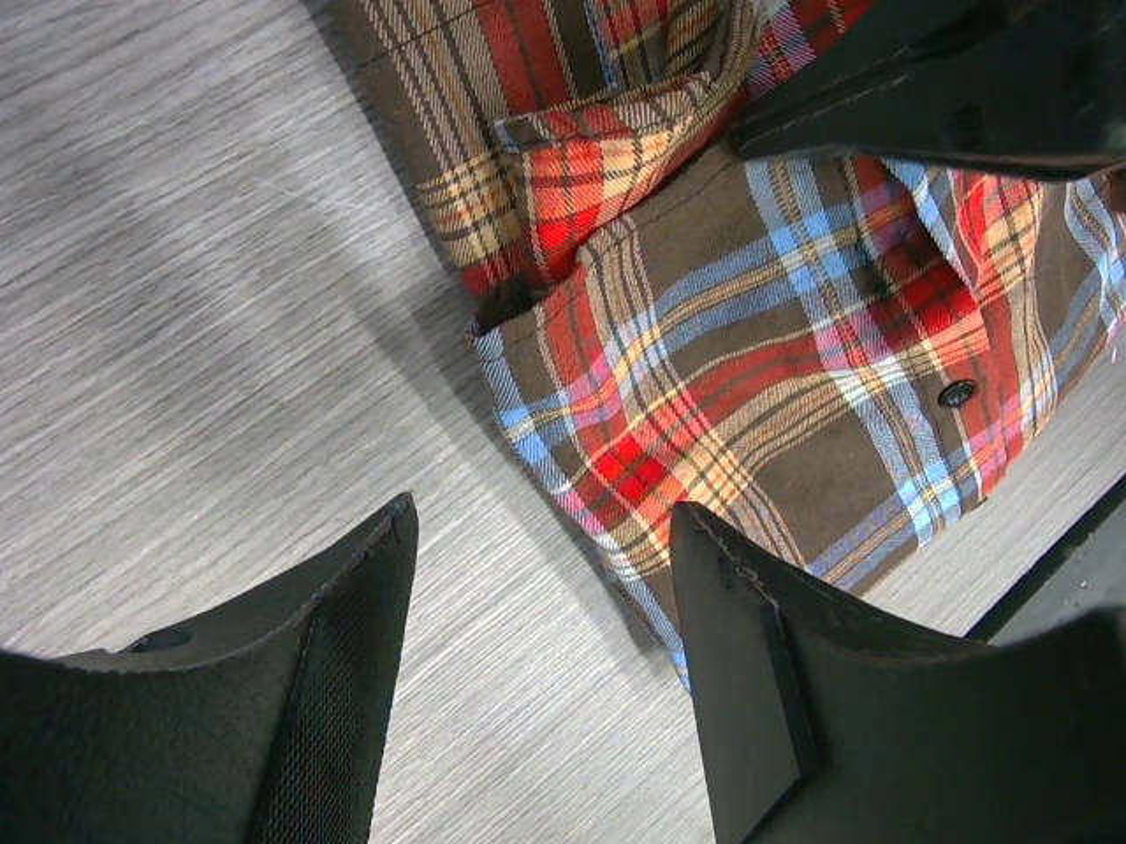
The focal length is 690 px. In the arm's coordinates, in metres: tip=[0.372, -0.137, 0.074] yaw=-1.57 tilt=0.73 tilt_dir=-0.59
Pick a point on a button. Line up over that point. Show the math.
Button: at (959, 391)
Spot straight below the gripper: (456, 434)
Offset right in the image ≈ 0.160 m
Offset up in the image ≈ 0.006 m
Image right, in the arm's axes = (cos(yaw), sin(yaw)) = (cos(-1.57), sin(-1.57)) = (0.001, -1.000)
Image up, in the arm's axes = (-sin(yaw), cos(yaw)) = (1.000, 0.001)
Move = offset right × image right + offset up × image up = 0.160 × (0.001, -1.000) + 0.006 × (1.000, 0.001) = (0.006, -0.160) m
Target = tip + move = (0.372, -0.137) + (0.006, -0.160) = (0.378, -0.297) m
Distance to move = √(0.006² + (-0.160)²) = 0.160 m
Lined up already (within 0.02 m)? 0.160 ≥ 0.02, so no
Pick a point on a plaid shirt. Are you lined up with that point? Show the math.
Plaid shirt: at (818, 350)
Spot straight below the gripper: (456, 434)
Offset right in the image ≈ 0.108 m
Offset up in the image ≈ 0.021 m
Image right, in the arm's axes = (cos(yaw), sin(yaw)) = (cos(-1.57), sin(-1.57)) = (0.001, -1.000)
Image up, in the arm's axes = (-sin(yaw), cos(yaw)) = (1.000, 0.001)
Move = offset right × image right + offset up × image up = 0.108 × (0.001, -1.000) + 0.021 × (1.000, 0.001) = (0.021, -0.108) m
Target = tip + move = (0.372, -0.137) + (0.021, -0.108) = (0.393, -0.245) m
Distance to move = √(0.021² + (-0.108)²) = 0.110 m
Lined up (within 0.02 m)? 0.110 ≥ 0.02, so no
